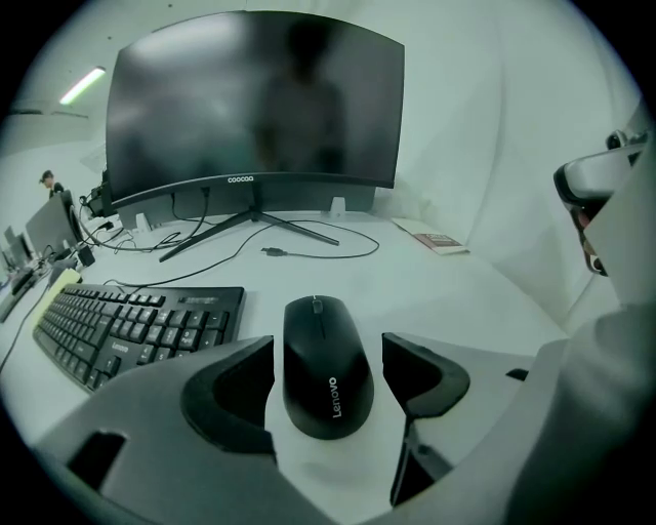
> What is the depth value of the black Lenovo mouse at <325, 365>?
A. 1.6 inches
B. 3.1 inches
B.
> Between the surface at <334, 167> and the black Lenovo mouse at <325, 365>, how far is it?
A. 11.6 inches
B. 8.1 inches
A.
> Is the surface at <286, 213> less than 10 inches from the camera?
A. No
B. Yes
A.
> I'd like the distance from the camera to the surface at <425, 231>.
A. 9.2 inches
B. 15.3 inches
C. 25.6 inches
D. 42.8 inches
B.
